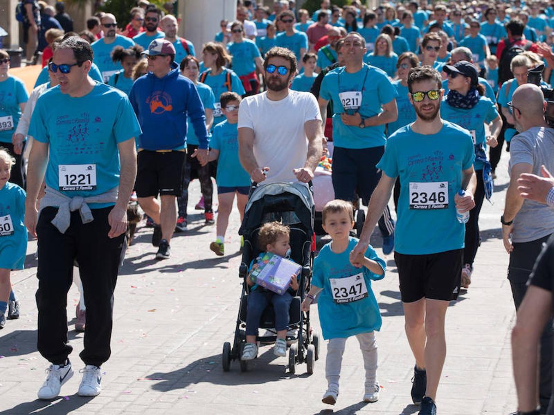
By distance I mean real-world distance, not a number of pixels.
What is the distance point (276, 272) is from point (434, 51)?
31.5 feet

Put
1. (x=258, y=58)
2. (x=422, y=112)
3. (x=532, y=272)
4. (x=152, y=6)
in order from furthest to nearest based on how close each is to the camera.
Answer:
(x=258, y=58) → (x=152, y=6) → (x=422, y=112) → (x=532, y=272)

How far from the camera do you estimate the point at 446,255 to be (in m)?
9.95

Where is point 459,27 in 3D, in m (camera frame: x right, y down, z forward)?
(4.26, -4.21, 42.55)

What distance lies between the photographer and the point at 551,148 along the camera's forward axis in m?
9.66

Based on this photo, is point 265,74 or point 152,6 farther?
point 152,6

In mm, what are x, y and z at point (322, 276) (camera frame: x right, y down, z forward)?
(266, 403, 10632)

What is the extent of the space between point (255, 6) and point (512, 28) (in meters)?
31.2

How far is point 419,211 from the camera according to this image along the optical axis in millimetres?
9971

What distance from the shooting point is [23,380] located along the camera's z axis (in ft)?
36.8

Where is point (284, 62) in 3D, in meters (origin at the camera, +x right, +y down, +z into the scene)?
(0.05, -1.00, 12.47)

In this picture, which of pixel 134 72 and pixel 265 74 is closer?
pixel 265 74

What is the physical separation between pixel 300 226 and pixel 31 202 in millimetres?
2155

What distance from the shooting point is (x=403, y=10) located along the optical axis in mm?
41560

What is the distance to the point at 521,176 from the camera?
7.49 meters

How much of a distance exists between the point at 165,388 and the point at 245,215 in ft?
4.84

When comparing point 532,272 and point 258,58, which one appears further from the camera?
point 258,58

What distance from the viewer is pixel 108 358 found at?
1098cm

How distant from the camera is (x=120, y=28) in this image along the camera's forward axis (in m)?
40.9

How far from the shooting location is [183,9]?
4006cm

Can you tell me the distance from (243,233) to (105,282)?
5.10 feet

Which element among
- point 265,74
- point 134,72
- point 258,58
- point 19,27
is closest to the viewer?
point 265,74

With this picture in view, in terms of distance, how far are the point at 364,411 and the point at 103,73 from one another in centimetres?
1407
